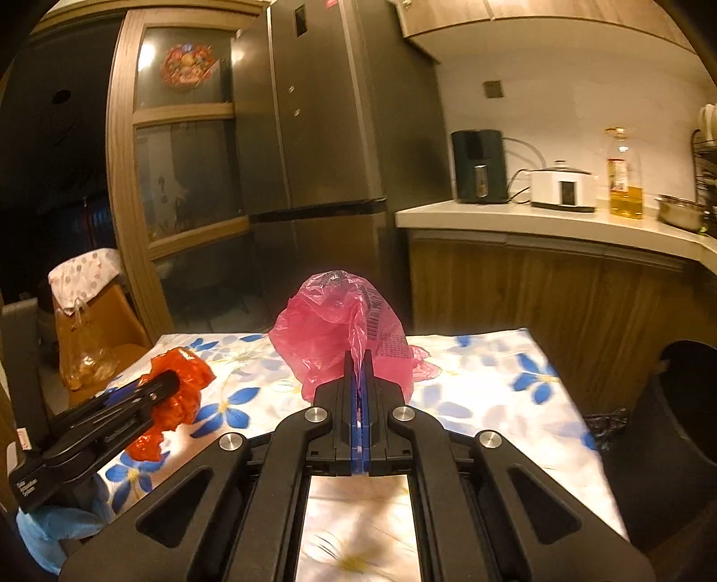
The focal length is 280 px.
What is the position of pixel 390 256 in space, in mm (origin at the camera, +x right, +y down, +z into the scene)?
(103, -113, 857)

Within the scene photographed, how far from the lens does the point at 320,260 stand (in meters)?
0.971

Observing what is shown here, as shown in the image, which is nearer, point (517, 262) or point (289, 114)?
point (517, 262)

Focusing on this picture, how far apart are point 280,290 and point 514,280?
94.5 cm

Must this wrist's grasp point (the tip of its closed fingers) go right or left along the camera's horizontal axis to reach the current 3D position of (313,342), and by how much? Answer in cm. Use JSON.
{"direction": "left", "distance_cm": 2.3}

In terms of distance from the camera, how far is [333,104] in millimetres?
690

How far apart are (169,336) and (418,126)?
107.4cm

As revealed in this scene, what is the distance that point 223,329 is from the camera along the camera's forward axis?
1260 mm

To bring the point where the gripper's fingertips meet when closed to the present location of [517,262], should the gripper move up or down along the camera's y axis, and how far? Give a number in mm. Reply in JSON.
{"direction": "up", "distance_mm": 123}

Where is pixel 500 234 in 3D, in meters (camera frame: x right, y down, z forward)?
(0.396, -0.162, 0.679)

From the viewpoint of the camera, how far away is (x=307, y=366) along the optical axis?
0.467 feet

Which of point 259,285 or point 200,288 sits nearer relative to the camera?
point 200,288

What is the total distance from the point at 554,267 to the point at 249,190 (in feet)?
3.923

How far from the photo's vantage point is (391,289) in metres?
0.884

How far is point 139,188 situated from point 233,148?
20.52 inches

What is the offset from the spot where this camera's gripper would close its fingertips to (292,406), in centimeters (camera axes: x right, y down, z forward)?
(-7.8, 10.0, 17.8)

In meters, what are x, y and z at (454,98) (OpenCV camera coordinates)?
(0.465, -0.931, 1.026)

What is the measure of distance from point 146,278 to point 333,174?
85.0 centimetres

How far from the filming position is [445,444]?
0.214 ft

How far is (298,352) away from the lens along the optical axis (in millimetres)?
147

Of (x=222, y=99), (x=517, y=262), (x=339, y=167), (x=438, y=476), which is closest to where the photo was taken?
(x=438, y=476)

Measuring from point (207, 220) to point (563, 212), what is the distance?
1.415m

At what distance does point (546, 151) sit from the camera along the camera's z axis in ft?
2.847

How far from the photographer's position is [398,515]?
0.168m

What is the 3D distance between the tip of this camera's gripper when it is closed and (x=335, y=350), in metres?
0.015

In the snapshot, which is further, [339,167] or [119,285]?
[119,285]

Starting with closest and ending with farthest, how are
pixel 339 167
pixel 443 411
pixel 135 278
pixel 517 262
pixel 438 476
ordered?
1. pixel 438 476
2. pixel 443 411
3. pixel 517 262
4. pixel 339 167
5. pixel 135 278
